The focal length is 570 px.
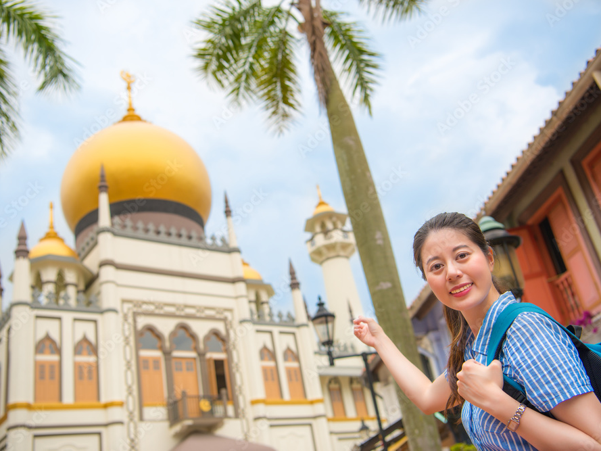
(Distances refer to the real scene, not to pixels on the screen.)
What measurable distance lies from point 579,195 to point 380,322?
4.04 metres

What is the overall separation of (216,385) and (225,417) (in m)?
1.29

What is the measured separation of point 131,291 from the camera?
18.5m

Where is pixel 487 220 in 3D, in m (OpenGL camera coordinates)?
(2.22, 0.06, -6.77)

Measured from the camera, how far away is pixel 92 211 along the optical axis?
855 inches

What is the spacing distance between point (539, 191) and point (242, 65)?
5.31 m

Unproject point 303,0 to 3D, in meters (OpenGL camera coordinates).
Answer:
(0.04, 3.49, -8.77)

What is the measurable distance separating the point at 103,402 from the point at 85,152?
417 inches

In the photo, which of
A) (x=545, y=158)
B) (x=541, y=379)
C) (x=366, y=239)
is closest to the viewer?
(x=541, y=379)

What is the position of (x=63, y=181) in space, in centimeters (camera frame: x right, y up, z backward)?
(-975, 181, -2305)

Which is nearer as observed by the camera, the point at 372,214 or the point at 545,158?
the point at 372,214

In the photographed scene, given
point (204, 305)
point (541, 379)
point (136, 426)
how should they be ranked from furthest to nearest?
point (204, 305)
point (136, 426)
point (541, 379)

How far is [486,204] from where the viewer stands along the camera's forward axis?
31.3 feet

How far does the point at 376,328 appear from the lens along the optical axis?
87.4 inches

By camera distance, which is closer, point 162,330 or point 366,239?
point 366,239

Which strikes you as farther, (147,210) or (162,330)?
(147,210)

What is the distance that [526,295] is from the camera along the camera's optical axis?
9.27 meters

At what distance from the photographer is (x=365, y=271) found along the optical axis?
6506mm

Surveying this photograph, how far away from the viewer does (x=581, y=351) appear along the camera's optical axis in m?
1.60

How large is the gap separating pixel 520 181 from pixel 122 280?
1348 cm

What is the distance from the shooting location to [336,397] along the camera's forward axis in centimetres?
2193

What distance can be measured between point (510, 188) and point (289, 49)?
423 centimetres

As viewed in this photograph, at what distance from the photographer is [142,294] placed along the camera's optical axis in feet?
61.0
